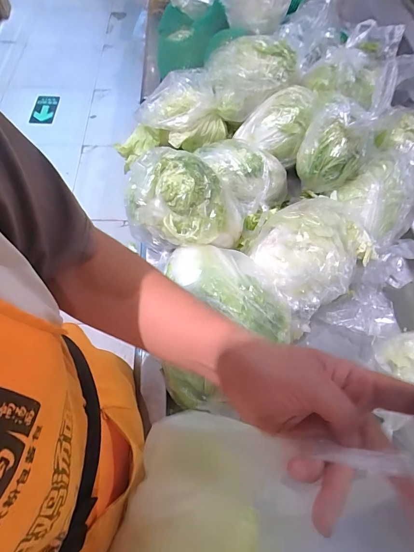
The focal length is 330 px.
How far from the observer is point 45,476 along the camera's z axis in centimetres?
22.5

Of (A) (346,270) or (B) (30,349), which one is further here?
(A) (346,270)

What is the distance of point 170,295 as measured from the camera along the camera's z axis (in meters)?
0.275

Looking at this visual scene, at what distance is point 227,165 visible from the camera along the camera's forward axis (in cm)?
67.5

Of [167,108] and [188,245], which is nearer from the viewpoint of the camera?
[188,245]

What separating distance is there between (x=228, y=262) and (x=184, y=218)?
0.366ft

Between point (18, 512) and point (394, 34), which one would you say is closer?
point (18, 512)

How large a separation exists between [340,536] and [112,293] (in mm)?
483

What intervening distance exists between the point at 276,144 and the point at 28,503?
77.8cm

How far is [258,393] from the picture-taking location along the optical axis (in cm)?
22.3

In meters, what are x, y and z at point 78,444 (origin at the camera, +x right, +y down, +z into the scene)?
(-0.115, 0.150, 0.290)

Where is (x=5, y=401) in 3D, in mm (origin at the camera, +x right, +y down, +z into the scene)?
(-112, 70, 181)

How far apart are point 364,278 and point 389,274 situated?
0.057 metres

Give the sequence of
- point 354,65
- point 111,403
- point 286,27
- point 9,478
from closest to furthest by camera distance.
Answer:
point 9,478 < point 111,403 < point 354,65 < point 286,27

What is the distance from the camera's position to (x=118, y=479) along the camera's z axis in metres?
0.368

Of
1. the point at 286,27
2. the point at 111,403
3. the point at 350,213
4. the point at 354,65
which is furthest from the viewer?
the point at 286,27

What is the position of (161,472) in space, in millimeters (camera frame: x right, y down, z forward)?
(-50, 216, 359)

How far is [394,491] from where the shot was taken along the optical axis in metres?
0.465

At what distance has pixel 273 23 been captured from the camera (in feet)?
3.537

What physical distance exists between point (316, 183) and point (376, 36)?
880mm

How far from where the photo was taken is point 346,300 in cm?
62.6

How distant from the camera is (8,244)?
0.700 feet

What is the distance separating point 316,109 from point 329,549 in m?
0.788
